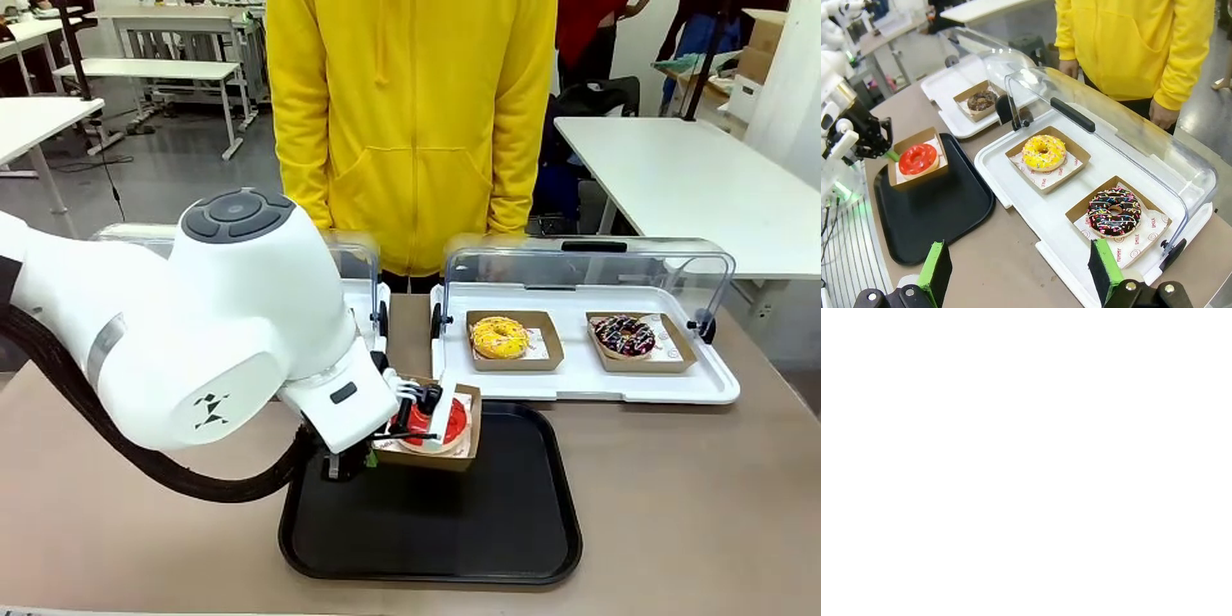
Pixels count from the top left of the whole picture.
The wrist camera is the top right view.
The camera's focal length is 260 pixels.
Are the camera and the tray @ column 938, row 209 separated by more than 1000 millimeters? no
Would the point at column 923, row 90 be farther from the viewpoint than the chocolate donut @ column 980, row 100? yes
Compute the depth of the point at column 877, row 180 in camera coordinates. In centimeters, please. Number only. 75.8
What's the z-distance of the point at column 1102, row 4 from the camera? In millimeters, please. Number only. 523
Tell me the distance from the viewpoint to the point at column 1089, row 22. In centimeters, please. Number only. 58.7
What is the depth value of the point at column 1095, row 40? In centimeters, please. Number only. 59.8
